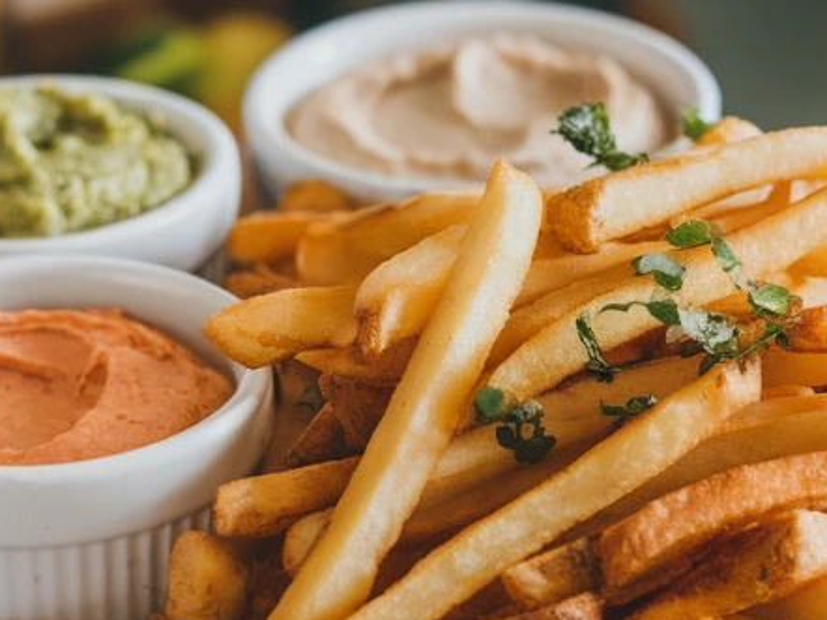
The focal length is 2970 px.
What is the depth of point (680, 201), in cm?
54.8
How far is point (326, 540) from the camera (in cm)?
52.3
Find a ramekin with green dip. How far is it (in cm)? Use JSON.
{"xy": [32, 178], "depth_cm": 63.5}
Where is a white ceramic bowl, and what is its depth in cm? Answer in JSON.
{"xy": [431, 30], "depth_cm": 71.4}
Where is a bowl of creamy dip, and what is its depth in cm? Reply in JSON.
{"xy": [23, 442], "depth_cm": 56.9}
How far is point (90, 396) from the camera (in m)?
0.577
